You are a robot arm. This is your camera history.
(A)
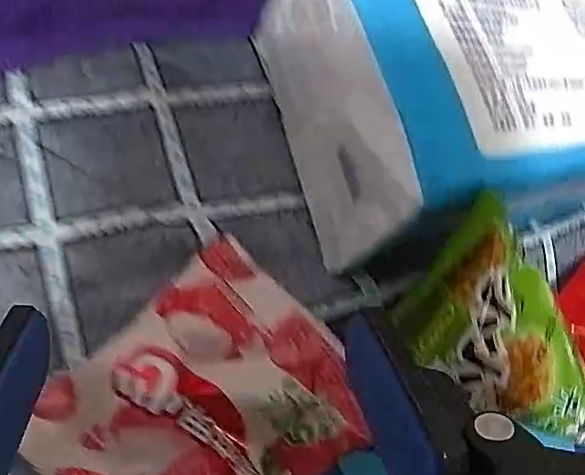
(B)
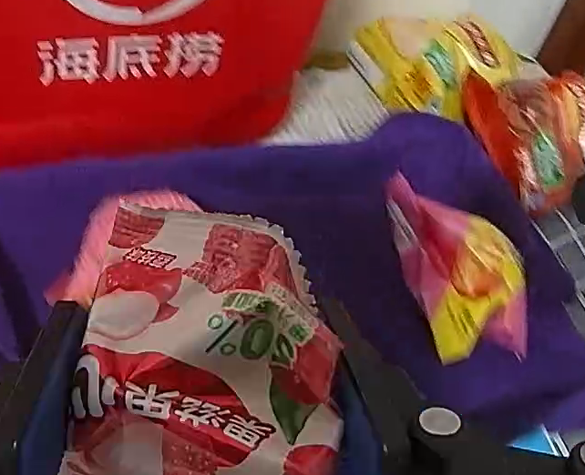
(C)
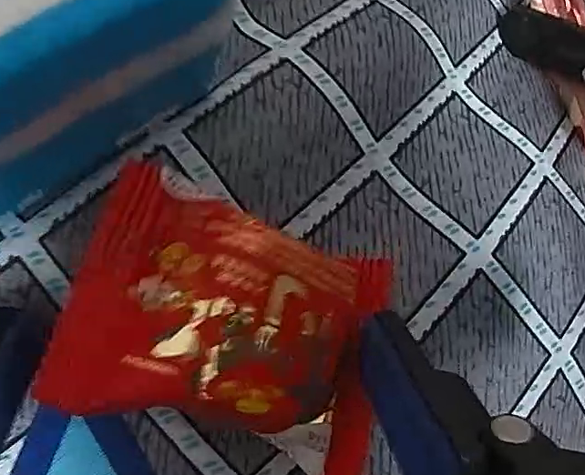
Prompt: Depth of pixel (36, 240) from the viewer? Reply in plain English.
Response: Judging by eye, pixel (36, 240) is 113 mm from the camera.

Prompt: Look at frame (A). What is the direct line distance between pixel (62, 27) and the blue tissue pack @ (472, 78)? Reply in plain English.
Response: Pixel (62, 27) and the blue tissue pack @ (472, 78) are 116 mm apart.

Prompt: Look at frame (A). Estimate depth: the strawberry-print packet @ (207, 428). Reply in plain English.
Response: The camera sees the strawberry-print packet @ (207, 428) at a depth of 119 mm.

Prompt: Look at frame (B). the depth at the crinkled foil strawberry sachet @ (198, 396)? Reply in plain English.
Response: Judging by eye, the crinkled foil strawberry sachet @ (198, 396) is 87 mm from the camera.

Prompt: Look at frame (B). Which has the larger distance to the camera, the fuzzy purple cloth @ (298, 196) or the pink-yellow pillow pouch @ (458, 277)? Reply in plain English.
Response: Seen from the camera, of the fuzzy purple cloth @ (298, 196) and the pink-yellow pillow pouch @ (458, 277) the further one is the fuzzy purple cloth.

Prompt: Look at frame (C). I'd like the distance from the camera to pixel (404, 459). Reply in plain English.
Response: The distance from the camera to pixel (404, 459) is 92 mm.

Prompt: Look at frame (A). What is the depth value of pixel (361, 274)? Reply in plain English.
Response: Relative to the camera, pixel (361, 274) sits at a depth of 166 mm.

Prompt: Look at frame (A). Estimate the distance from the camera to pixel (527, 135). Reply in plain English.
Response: Relative to the camera, pixel (527, 135) sits at a depth of 138 mm.

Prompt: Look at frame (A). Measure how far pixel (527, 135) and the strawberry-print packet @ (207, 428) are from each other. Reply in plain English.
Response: The vector from pixel (527, 135) to the strawberry-print packet @ (207, 428) has a length of 107 mm.

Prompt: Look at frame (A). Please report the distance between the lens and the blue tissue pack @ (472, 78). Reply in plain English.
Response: The estimated depth of the blue tissue pack @ (472, 78) from the camera is 135 mm.

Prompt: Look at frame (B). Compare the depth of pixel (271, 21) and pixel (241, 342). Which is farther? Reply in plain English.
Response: For pixel (271, 21) versus pixel (241, 342), the deeper object is pixel (271, 21).

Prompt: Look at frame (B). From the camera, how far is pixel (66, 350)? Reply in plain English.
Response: Along the camera's viewing axis, pixel (66, 350) is 92 mm out.

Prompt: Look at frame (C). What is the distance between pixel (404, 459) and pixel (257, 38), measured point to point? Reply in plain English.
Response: From pixel (404, 459) to pixel (257, 38) it is 111 mm.

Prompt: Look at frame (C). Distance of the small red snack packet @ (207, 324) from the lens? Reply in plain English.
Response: In camera coordinates, the small red snack packet @ (207, 324) has a depth of 102 mm.

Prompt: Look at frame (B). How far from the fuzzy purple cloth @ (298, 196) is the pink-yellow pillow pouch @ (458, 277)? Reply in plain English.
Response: The fuzzy purple cloth @ (298, 196) lies at a distance from the pink-yellow pillow pouch @ (458, 277) of about 110 mm.

